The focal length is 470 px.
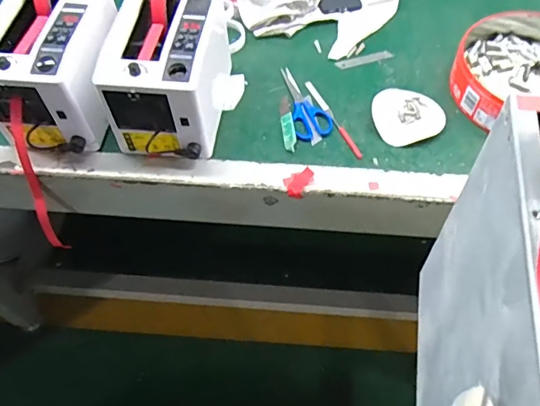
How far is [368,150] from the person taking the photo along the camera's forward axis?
0.70m

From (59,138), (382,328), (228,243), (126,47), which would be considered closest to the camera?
(126,47)

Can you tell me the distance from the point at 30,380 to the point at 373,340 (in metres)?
0.88

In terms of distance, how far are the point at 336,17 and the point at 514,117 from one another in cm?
59.8

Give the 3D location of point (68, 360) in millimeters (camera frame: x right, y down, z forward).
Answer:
(-526, 413, 1271)

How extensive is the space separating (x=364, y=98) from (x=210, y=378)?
2.783 feet

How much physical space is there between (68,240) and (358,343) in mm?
789

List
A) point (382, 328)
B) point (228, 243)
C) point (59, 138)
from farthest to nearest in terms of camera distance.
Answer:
point (228, 243) > point (382, 328) > point (59, 138)

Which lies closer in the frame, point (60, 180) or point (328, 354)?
point (60, 180)

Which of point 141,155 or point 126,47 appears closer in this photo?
point 126,47

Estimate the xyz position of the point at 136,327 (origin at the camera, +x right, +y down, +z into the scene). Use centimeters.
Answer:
(-35.9, 33.6, 130.6)

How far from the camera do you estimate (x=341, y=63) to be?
80.7 centimetres

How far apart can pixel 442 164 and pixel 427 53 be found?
236 millimetres

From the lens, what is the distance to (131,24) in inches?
25.34

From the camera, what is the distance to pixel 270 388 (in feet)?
3.93

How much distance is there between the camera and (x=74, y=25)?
2.132 ft

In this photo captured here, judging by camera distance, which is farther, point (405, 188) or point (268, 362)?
point (268, 362)

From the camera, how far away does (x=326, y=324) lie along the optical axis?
1205mm

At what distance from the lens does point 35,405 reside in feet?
4.02

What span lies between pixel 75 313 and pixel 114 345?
132 mm

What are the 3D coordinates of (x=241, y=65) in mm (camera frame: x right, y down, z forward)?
(-47, -232, 811)

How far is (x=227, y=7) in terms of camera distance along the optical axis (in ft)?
2.83

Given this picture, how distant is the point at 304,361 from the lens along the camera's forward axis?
119.7 cm
